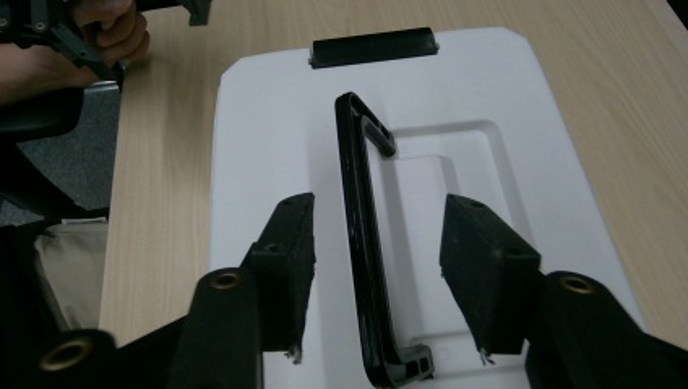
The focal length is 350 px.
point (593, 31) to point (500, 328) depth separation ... 30.1 centimetres
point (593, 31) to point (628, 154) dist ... 14.9 centimetres
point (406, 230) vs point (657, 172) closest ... point (406, 230)
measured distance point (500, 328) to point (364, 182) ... 6.6 centimetres
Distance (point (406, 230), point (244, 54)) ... 32.4 centimetres
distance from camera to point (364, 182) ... 12.5 centimetres
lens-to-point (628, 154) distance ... 32.0 centimetres
